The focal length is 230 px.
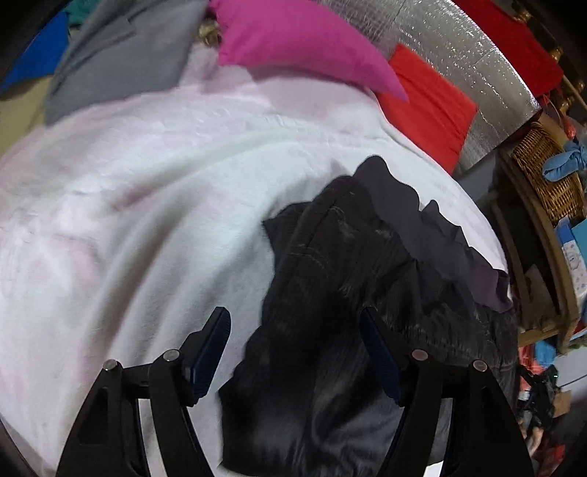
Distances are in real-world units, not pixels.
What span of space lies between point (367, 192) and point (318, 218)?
3.16 inches

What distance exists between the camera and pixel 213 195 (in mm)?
196

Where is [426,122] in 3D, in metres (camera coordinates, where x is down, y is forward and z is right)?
(-0.422, 0.553, 0.437)

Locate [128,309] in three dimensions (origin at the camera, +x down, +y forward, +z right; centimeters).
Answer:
(4.1, 12.6, -11.7)

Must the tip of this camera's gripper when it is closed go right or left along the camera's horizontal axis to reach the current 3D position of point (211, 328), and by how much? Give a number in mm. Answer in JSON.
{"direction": "left", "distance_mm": 35}

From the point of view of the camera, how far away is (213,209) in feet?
0.622

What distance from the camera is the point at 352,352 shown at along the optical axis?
12.3cm

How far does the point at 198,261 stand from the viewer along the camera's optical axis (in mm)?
164

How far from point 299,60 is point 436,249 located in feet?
1.107

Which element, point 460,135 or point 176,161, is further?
point 460,135

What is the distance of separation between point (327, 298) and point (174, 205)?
14.7 centimetres

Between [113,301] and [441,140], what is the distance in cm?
88.7

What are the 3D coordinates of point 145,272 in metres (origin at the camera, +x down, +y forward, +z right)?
(0.016, 0.143, -0.110)

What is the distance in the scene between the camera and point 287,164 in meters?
0.259

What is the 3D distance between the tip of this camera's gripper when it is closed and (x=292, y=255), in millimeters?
36

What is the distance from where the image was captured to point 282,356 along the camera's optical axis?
4.54 inches

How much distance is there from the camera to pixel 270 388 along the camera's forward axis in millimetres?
105

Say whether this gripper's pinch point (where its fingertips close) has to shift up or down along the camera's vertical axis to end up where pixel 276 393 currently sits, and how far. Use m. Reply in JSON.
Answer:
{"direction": "down", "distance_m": 0.042}

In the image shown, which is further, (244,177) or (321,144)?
(321,144)

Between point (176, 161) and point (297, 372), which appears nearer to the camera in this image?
point (297, 372)

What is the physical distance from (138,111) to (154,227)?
21.6 cm

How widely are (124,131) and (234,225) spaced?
0.203m

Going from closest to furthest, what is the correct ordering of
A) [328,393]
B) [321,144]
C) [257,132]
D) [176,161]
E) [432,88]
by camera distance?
[328,393] → [176,161] → [257,132] → [321,144] → [432,88]

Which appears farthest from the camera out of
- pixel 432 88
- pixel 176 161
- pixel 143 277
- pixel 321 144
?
pixel 432 88

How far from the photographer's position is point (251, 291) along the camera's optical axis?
17.2cm

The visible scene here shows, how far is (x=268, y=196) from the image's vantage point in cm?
22.3

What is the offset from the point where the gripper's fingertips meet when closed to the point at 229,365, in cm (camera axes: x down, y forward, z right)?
(4.3, 0.6, -4.4)
